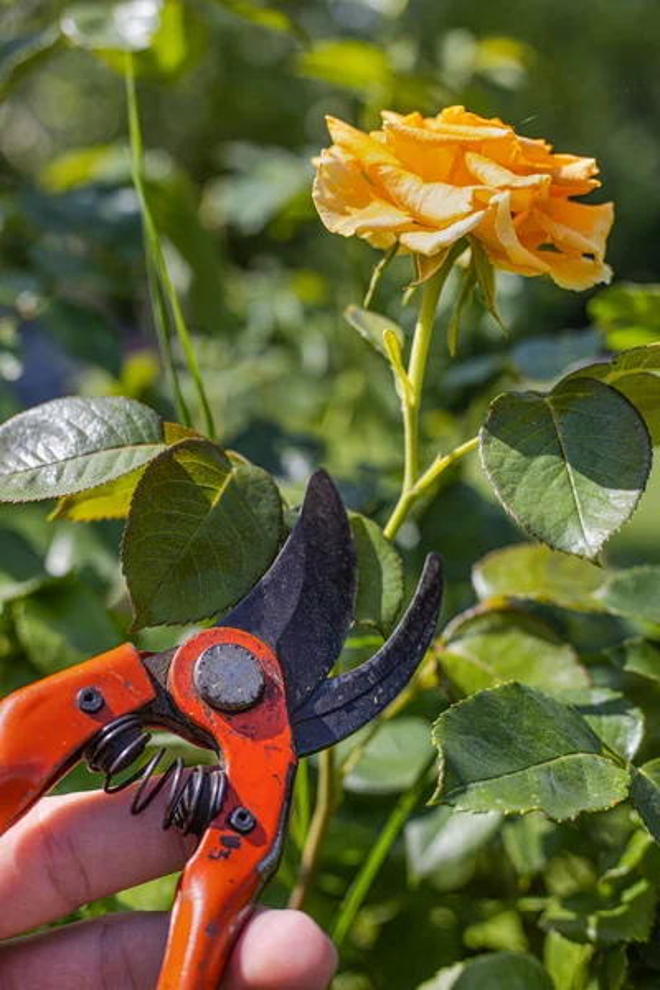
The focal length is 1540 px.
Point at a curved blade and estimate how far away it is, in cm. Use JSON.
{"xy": [306, 593], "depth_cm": 40.0}
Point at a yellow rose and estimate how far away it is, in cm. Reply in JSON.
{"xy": [466, 193], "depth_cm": 37.8}
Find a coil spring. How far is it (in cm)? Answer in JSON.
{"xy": [182, 791], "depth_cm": 36.9}
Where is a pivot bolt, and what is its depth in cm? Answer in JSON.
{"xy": [230, 677], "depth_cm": 37.7}
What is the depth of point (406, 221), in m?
0.384
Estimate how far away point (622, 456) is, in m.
0.382
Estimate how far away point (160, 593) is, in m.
0.386
